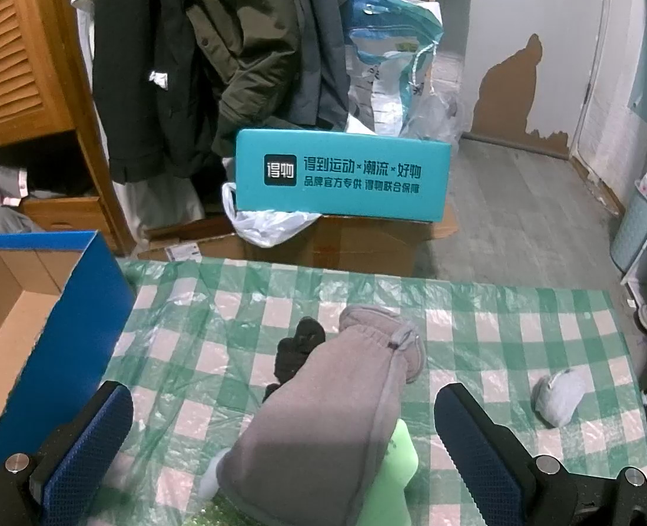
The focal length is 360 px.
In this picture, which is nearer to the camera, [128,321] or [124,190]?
[128,321]

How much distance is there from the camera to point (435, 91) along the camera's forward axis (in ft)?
1.739

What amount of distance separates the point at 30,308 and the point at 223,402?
12.83 inches

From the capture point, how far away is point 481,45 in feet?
4.030

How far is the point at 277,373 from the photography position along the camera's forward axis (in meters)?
0.314

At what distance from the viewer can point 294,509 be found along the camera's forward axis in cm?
19.4

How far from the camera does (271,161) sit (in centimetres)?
55.1

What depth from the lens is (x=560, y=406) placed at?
10.98 inches

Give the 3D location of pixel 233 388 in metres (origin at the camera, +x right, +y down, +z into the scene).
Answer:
(-0.085, 0.120, 0.326)

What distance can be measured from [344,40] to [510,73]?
1.231 metres

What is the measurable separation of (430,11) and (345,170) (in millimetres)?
284

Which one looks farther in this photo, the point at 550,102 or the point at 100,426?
the point at 550,102

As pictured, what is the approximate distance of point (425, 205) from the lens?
1.906 ft

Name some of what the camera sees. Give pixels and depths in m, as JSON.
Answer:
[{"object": "dark glove", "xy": [297, 351], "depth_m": 0.314}, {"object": "checked desk", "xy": [506, 327], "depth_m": 0.377}, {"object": "grey mitten", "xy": [323, 433], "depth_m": 0.241}]

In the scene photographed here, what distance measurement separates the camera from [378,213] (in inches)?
23.15

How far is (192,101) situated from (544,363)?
0.657 metres

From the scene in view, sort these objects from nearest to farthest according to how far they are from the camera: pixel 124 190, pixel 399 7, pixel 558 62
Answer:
pixel 399 7 → pixel 124 190 → pixel 558 62

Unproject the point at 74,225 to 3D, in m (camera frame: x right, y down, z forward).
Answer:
(-0.710, -0.118, 0.865)
